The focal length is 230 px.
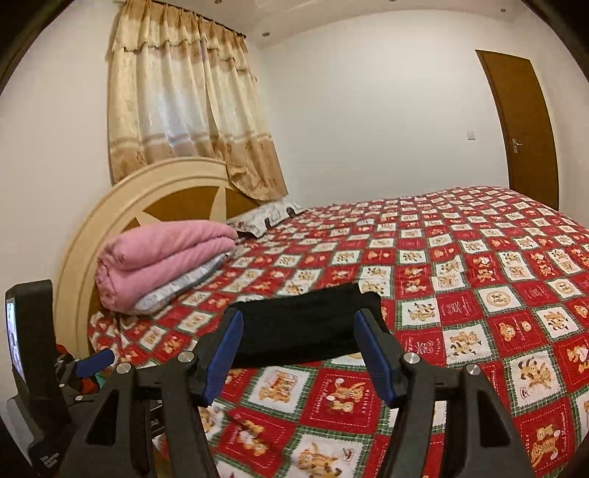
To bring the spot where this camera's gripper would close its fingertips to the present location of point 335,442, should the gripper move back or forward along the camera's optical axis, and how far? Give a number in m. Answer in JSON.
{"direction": "forward", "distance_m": 0.050}

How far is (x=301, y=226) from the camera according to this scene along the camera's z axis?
113.1cm

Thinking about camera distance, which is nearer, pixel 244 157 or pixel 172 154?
pixel 172 154

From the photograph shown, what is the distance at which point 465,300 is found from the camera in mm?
326

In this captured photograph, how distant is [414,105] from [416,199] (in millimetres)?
1272

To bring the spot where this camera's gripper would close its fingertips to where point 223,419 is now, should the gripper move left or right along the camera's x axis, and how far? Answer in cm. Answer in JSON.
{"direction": "left", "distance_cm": 10.2}

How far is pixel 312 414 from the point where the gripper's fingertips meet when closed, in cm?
18.6

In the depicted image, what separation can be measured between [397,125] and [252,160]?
1.392m

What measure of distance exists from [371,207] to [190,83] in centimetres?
143.7

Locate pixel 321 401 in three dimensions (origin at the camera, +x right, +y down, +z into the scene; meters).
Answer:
(0.030, 0.186, 0.238)

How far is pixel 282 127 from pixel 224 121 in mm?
895

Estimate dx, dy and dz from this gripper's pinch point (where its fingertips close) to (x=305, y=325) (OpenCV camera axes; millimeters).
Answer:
(12, 82, 226)

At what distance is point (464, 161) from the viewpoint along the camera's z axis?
163.0cm

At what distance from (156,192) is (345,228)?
3.008ft

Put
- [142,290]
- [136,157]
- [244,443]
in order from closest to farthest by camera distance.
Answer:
[244,443]
[142,290]
[136,157]

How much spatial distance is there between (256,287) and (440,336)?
453 mm

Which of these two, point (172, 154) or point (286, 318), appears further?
point (172, 154)

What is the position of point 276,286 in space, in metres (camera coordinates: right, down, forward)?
(-0.054, 0.087, 0.574)

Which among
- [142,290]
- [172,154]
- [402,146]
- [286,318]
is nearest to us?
[286,318]

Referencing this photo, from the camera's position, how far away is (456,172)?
1.699m

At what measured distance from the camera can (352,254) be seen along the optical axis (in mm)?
639

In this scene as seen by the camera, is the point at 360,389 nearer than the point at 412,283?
Yes

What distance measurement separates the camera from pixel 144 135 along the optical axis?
88.9 centimetres

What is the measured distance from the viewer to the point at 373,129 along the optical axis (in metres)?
1.851

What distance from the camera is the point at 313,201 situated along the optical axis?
2283 mm

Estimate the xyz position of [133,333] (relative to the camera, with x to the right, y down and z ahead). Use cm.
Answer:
(-45.2, 22.3, 47.3)

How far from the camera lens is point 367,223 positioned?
35.39 inches
